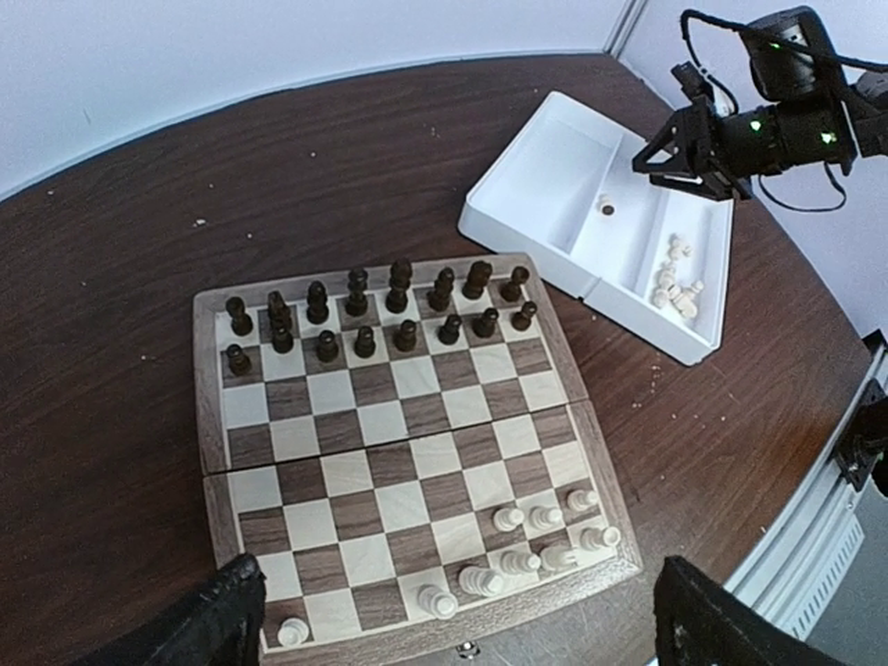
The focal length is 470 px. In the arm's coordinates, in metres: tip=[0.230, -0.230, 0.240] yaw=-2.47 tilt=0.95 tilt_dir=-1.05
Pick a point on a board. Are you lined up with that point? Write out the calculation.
Board: at (358, 472)
Going straight down, the gripper lands at: (395, 583)
Gap right in the picture ≈ -0.027 m
Gap up in the picture ≈ 0.072 m
Picture right, in the arm's axes = (cos(yaw), sin(yaw)) = (cos(-2.47), sin(-2.47)) = (-0.783, -0.622)
Picture up, in the arm's axes = (-sin(yaw), cos(yaw)) = (0.622, -0.783)
Move = gap right · picture right + gap up · picture up = -0.027 · (-0.783, -0.622) + 0.072 · (0.622, -0.783) = (0.066, -0.040) m
Target = tip + move = (0.230, -0.230) + (0.066, -0.040) = (0.296, -0.270) m
Distance to move = √(0.066² + (-0.040)²) = 0.077 m
Lined up (within 0.02 m)? 0.077 ≥ 0.02, so no
